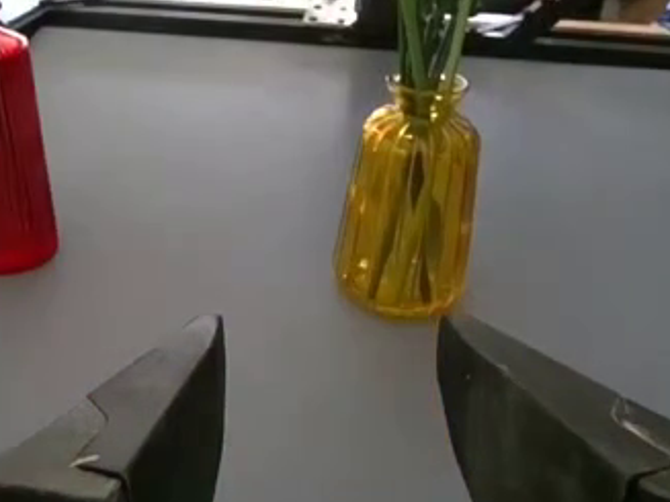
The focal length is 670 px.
Q: Robot, how far are your fingertips from the yellow vase at [408, 222]? Round it.
A: 20 cm
